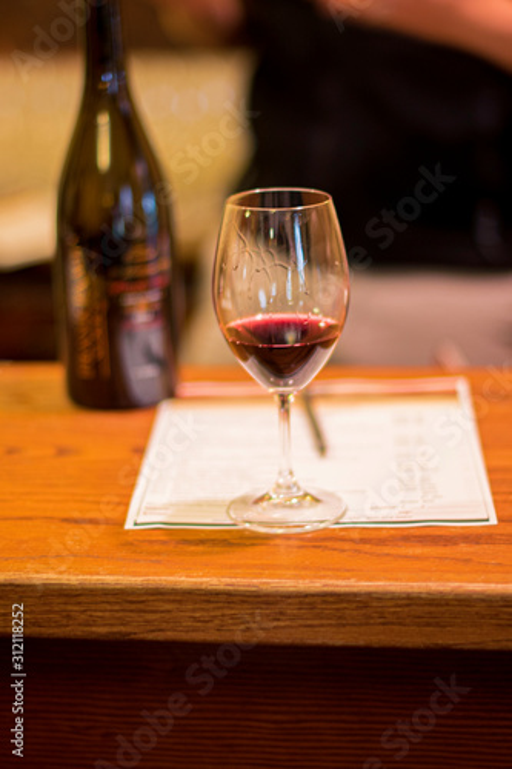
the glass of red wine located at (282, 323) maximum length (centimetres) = 19.1
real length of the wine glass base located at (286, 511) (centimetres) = 6.9
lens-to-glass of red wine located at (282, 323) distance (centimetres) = 79.3
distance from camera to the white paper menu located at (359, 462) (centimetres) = 89.6
